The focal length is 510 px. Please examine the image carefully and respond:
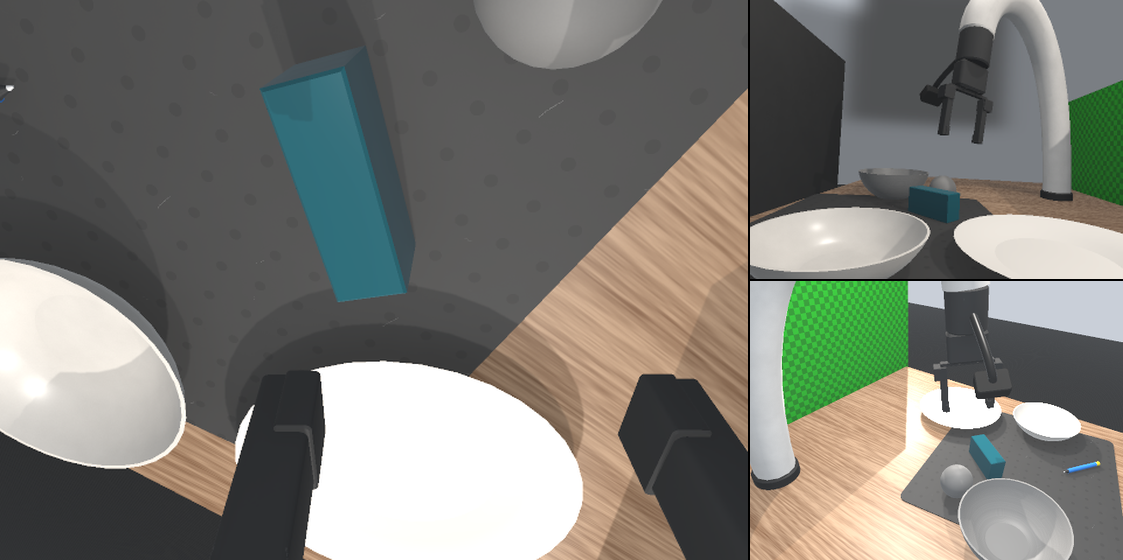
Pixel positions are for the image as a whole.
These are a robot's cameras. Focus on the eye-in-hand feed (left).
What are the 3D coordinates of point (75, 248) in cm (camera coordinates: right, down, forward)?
(-18.9, -2.0, 32.1)

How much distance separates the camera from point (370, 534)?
0.427 m

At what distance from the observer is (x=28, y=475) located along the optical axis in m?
1.826

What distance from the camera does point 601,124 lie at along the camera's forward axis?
0.761 feet

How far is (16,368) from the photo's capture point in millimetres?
372

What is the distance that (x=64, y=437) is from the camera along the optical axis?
0.382 meters

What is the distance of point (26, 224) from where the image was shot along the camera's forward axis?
1.037ft

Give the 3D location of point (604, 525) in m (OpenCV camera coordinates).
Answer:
(0.178, 0.191, 0.394)

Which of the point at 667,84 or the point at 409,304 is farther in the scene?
the point at 409,304

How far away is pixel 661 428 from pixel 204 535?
2091 mm

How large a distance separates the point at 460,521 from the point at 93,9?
41.4cm

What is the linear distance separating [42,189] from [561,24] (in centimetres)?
29.2

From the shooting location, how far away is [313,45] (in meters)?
0.233

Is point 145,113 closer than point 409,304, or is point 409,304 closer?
point 145,113

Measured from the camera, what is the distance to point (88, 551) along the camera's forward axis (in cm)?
208.5

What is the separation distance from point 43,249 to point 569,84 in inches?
12.69

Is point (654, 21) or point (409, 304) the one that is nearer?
point (654, 21)

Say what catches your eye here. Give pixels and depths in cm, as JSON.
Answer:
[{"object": "bowl", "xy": [83, 371], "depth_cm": 37.9}, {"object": "block", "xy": [343, 172], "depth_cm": 21.0}, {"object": "plate", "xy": [435, 469], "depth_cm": 37.8}]
